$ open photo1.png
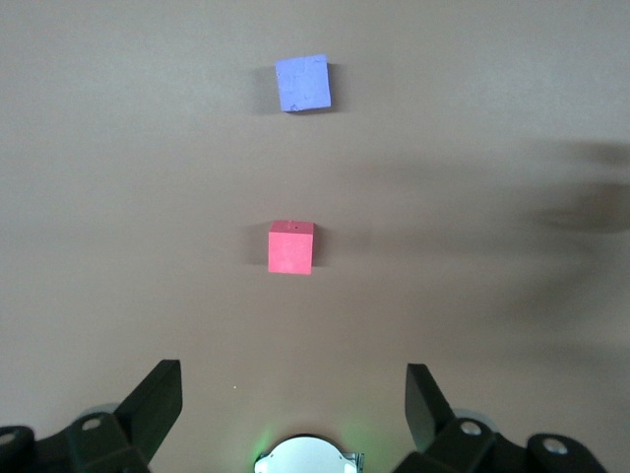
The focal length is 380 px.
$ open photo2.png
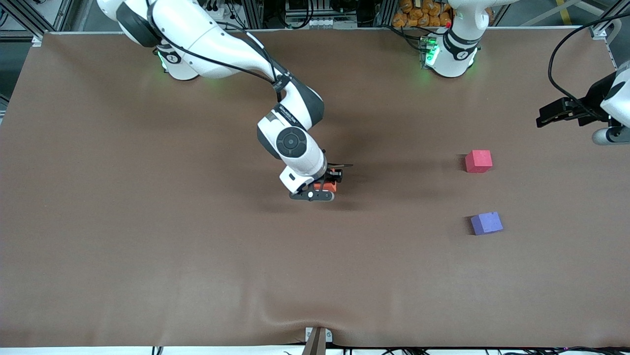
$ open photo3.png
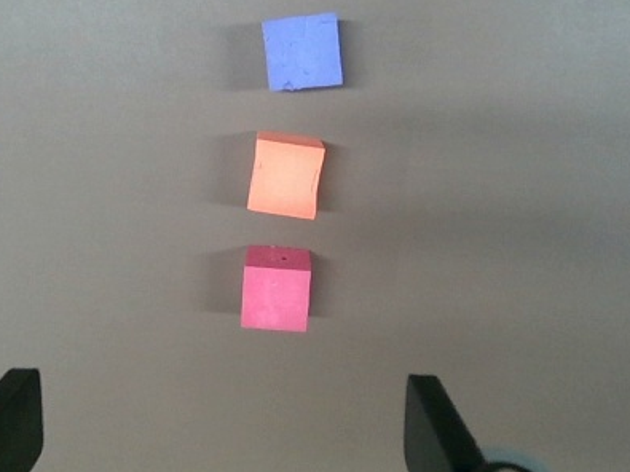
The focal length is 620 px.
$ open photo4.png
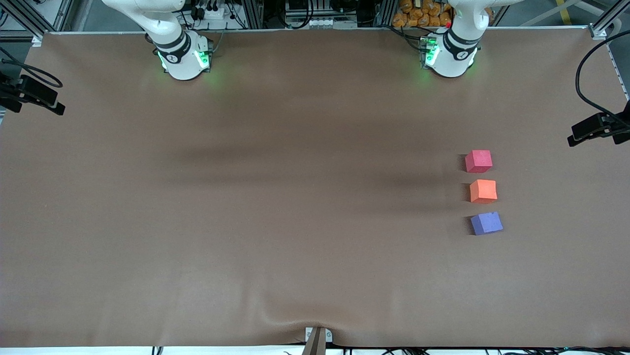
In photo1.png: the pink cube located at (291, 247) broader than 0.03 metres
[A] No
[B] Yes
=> B
